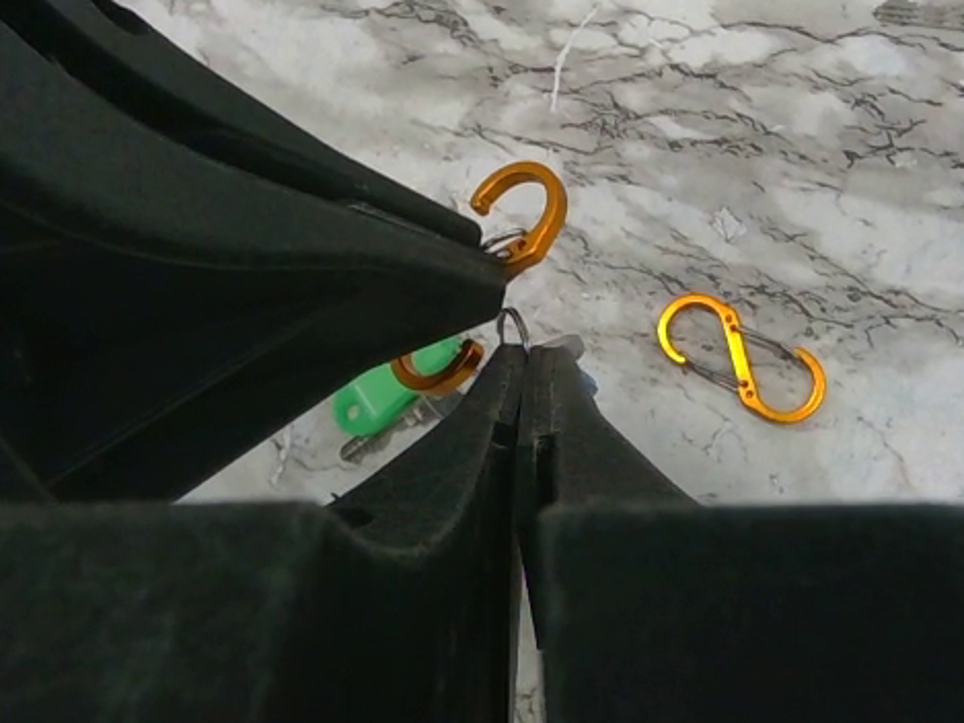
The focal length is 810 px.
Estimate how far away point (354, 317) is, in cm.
13.2
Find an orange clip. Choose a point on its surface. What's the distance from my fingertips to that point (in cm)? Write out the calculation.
Where the fingertips would meet: pixel (530, 362), depth ~ 14.9 cm
Orange clip: pixel (734, 331), depth ~ 23.4 cm
Ahead = object depth - fingertip depth = 23.4 - 14.9 = 8.5 cm
Right of the fingertips ~ 5.5 cm
Down from the fingertips ~ 0.2 cm
Total distance = sqrt(ahead**2 + right**2 + down**2) = sqrt(8.5**2 + 5.5**2 + 0.2**2) = 10.1 cm
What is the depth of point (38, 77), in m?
0.075
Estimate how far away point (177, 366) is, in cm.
11.1
